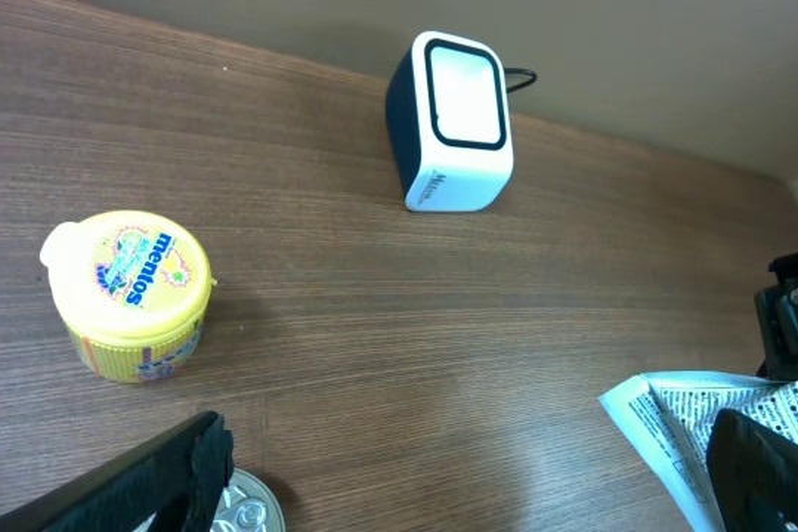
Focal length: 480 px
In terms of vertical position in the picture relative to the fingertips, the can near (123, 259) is further up.
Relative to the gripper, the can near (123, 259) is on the left.
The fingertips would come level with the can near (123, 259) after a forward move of 9.8 cm.
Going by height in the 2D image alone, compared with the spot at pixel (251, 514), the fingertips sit higher.
